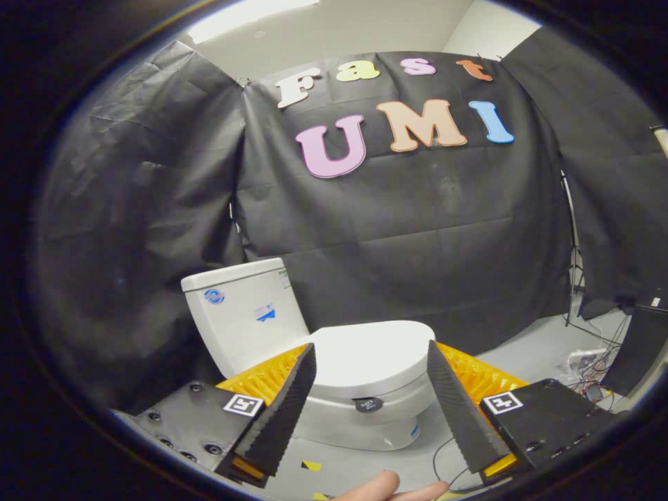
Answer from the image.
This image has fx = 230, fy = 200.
Query: Please tell me the depth of point (465, 303) as seen from the camera. Round it. Reply in plain English.
Result: It's 77 centimetres away.
Query: the depth at the tank at pixel (242, 313)? Round it. Reply in plain English.
Result: 57 centimetres from the camera.
Query: Is the separation between point (499, 166) and the camera under 140 centimetres?
Result: yes
Query: How far is point (544, 332) from me, looking through this camera? Round it. Reply in plain English.
Result: It's roughly 64 centimetres from the lens.
Query: What's the depth to point (243, 220)? Round it. Reply in plain English.
Result: Roughly 96 centimetres from the viewpoint.
